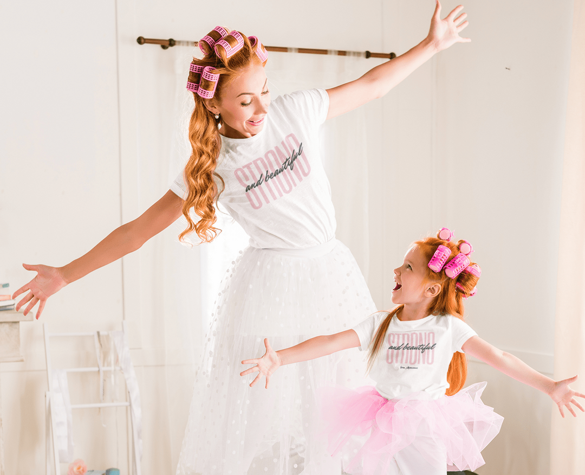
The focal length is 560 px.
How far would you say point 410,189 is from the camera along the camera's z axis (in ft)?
9.93

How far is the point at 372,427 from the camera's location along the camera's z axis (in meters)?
1.35

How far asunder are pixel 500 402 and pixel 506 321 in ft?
1.20

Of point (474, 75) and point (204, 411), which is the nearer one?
point (204, 411)

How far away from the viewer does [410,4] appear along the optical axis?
2994 mm

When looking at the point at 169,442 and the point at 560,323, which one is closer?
the point at 560,323

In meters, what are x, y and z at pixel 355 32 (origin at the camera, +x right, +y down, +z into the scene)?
(0.33, -1.07, 2.92)

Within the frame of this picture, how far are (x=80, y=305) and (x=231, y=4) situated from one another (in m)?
1.64

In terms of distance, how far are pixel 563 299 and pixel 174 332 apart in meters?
1.69

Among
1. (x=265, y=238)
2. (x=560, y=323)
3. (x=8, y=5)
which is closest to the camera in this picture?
(x=265, y=238)

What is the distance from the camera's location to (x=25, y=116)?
2559 millimetres

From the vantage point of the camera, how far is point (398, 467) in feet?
4.54

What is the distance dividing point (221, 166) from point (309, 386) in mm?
567

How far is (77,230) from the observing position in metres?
2.62

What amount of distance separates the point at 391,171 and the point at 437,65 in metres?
0.64

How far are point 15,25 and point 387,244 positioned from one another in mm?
2096

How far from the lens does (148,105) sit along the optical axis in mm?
2666

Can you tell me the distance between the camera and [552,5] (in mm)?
2291

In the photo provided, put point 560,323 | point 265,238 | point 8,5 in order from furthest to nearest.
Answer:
1. point 8,5
2. point 560,323
3. point 265,238

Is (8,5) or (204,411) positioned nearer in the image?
(204,411)

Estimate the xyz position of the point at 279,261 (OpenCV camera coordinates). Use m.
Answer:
(-0.03, 0.06, 1.36)

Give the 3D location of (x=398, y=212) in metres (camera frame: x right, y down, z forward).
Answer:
(0.58, -0.13, 3.02)

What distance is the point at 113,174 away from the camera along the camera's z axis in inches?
105
